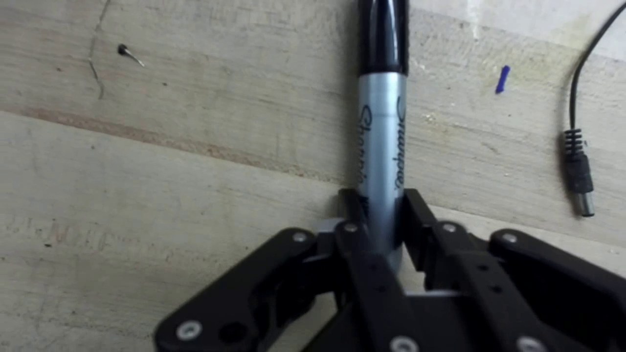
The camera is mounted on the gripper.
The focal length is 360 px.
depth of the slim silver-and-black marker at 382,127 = 0.151 meters
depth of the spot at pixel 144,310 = 0.168 meters
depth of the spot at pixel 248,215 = 0.171 meters
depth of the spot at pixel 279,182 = 0.172 meters
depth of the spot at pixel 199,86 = 0.168 meters
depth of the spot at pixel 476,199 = 0.179 meters
